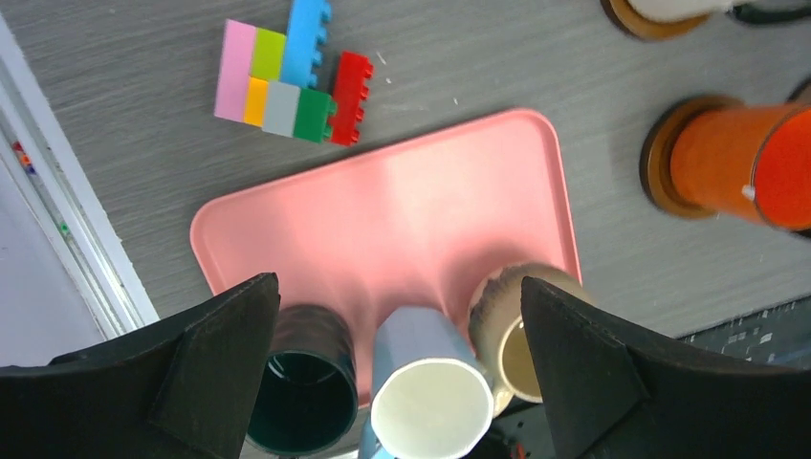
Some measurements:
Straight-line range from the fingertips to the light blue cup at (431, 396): 152 millimetres.
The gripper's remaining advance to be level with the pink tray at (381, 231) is 144 millimetres.
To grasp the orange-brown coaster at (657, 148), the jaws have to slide right.
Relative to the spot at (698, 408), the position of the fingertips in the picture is higher.
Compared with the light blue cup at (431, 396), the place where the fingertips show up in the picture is higher.
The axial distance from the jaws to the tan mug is 60 millimetres.
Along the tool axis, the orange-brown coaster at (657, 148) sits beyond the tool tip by 198 millimetres.
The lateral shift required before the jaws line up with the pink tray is 18 millimetres to the left.
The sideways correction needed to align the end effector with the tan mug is 69 millimetres to the right.
